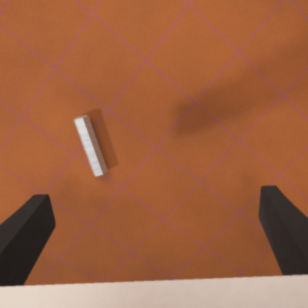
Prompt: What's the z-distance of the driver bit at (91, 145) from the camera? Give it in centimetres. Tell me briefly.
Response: It's roughly 17cm from the lens.

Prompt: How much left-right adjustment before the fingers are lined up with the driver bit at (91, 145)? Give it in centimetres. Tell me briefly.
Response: Roughly 4cm to the left.

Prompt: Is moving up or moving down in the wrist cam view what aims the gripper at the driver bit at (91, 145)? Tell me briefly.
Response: It has to go up to point at the driver bit at (91, 145).

